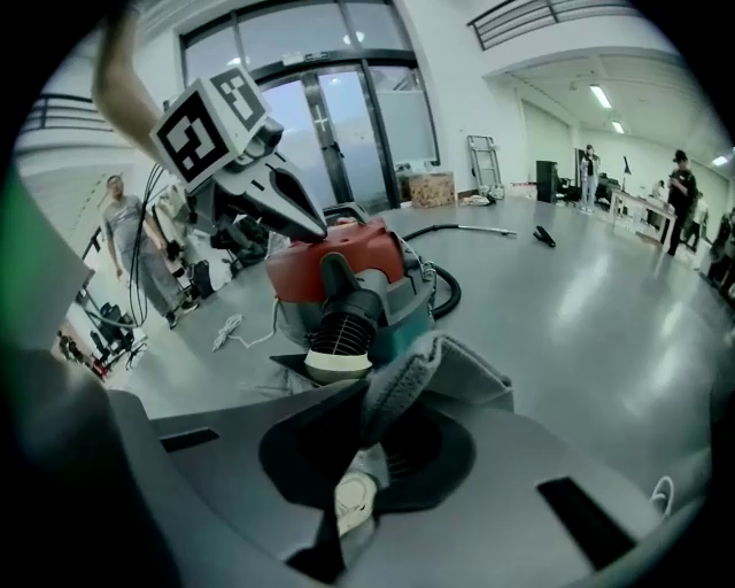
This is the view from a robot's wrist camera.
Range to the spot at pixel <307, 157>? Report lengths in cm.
202.2 cm or so.
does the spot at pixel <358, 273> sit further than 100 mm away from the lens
Yes.
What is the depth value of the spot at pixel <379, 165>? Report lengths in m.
Around 2.380 m.
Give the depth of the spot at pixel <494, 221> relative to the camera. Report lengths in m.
Looks like 1.467 m.
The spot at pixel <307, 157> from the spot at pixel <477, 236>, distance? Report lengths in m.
Close to 2.454 m.
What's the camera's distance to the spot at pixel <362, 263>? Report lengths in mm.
About 216 mm from the camera.
